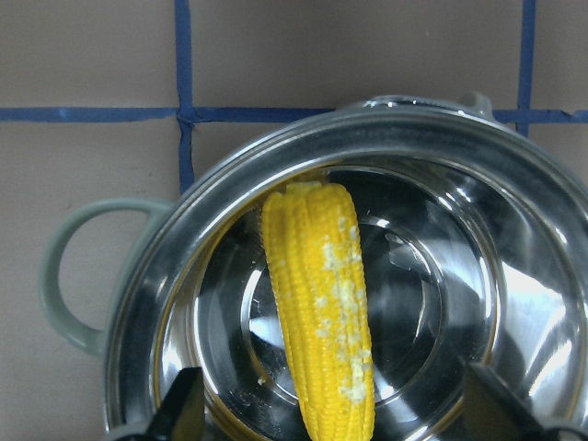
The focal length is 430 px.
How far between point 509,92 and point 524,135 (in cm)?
3.3

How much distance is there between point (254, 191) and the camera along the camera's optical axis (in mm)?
177

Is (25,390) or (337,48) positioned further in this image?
(25,390)

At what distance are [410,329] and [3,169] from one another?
0.290 metres

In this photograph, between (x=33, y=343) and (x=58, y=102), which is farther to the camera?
(x=33, y=343)

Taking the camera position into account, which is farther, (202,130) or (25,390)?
(25,390)

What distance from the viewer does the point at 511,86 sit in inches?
11.79

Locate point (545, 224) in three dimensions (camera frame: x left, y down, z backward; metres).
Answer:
(-0.120, 0.002, -0.203)

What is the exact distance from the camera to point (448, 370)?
28.0 cm

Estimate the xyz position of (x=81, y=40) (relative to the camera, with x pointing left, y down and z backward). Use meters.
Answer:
(0.134, -0.114, -0.273)

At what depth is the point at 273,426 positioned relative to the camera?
0.885ft

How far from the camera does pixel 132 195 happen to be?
0.960 feet

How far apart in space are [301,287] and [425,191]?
0.098 meters

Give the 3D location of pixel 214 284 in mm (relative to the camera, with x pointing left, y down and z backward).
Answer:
(47, 38, -256)

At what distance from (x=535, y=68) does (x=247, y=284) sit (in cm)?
24.8

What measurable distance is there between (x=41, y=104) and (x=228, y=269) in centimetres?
16.2

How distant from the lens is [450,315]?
0.282 metres

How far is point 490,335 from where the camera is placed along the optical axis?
26.4 centimetres

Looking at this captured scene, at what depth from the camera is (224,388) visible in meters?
0.262

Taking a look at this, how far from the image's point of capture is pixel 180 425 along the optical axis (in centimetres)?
11.3

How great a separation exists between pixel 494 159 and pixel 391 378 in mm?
173
